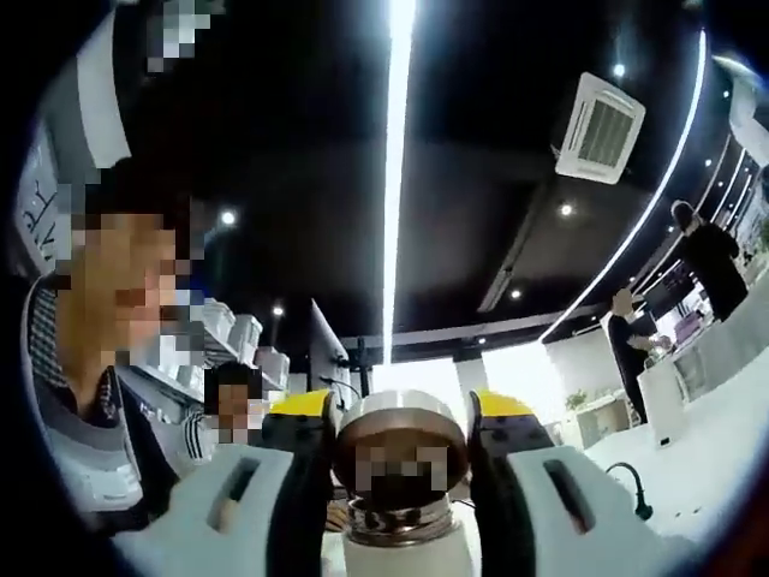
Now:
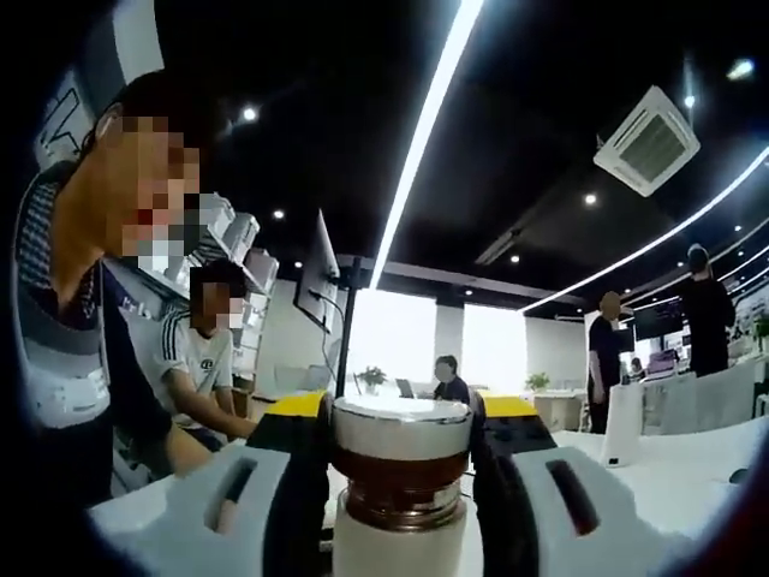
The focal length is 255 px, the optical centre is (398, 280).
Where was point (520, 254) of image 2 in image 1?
[520, 288]
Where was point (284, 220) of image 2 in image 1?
[284, 316]
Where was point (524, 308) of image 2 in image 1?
[541, 336]
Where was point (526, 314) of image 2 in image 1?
[545, 341]
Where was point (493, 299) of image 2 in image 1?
[508, 340]
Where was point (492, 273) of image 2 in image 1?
[498, 315]
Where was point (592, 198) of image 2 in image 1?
[568, 209]
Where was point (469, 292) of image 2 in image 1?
[482, 341]
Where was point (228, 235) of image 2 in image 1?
[233, 337]
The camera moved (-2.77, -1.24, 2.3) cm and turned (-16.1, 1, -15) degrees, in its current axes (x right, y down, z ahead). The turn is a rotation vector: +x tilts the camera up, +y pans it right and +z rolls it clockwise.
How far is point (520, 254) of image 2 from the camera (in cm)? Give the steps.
Same point in image 1: (520, 288)
Lens distortion: too large to triangulate
Depth ≈ 354.0 cm
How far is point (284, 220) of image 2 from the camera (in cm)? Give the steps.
Same point in image 1: (284, 316)
Lens distortion: too large to triangulate
Depth ≈ 337.2 cm
